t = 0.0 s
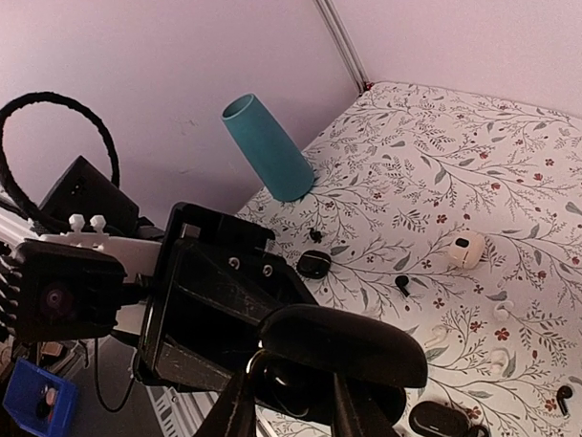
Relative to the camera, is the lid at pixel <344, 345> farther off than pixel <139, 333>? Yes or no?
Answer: no
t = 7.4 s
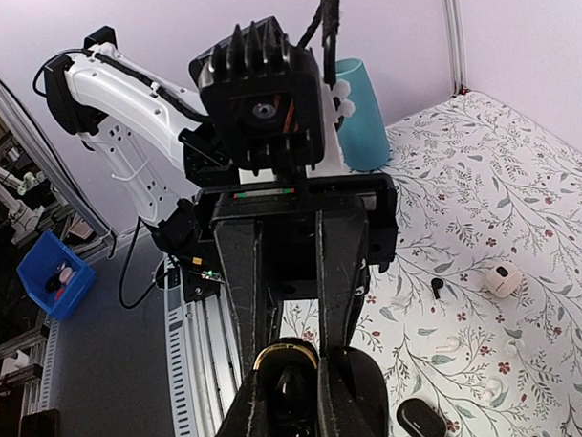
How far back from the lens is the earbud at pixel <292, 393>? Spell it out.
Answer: eight centimetres
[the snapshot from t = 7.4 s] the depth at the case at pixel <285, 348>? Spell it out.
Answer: ten centimetres
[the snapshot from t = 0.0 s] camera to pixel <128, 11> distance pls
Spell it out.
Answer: forty-nine centimetres
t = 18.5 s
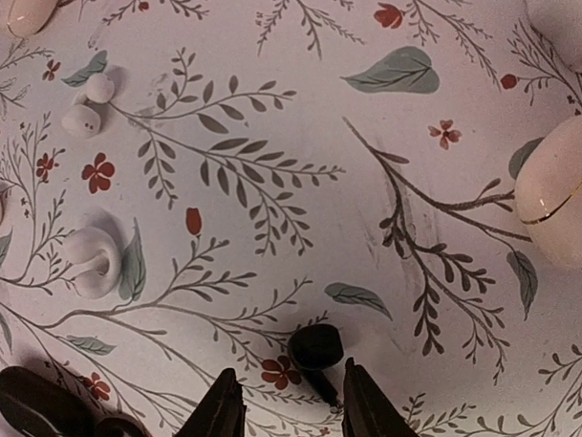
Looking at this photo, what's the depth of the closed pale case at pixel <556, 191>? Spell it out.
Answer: eight centimetres
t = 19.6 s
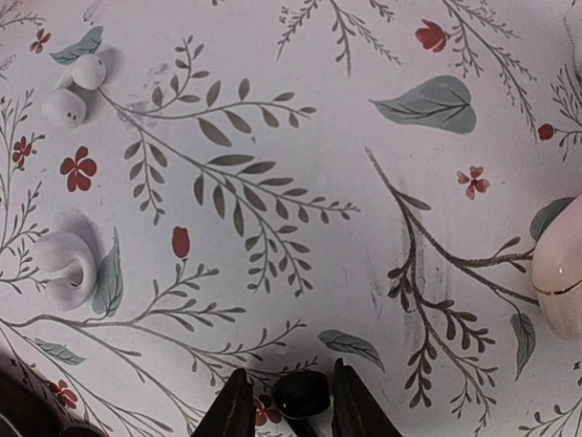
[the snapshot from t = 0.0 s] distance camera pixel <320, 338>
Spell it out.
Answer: eight centimetres
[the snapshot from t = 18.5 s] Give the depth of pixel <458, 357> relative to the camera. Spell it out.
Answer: ten centimetres
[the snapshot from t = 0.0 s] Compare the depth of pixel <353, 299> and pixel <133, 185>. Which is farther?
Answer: pixel <133, 185>
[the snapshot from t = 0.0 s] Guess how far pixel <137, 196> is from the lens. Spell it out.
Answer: sixty-four centimetres
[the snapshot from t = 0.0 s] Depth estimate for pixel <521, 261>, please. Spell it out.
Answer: thirty-five centimetres
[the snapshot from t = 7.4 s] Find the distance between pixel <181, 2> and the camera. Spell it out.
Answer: fifty centimetres
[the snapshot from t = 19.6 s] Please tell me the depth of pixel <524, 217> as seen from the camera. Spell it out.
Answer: nine centimetres
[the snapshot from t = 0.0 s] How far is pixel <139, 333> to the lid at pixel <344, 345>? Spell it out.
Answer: twelve centimetres
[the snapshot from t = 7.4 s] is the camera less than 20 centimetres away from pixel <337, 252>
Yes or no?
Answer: yes
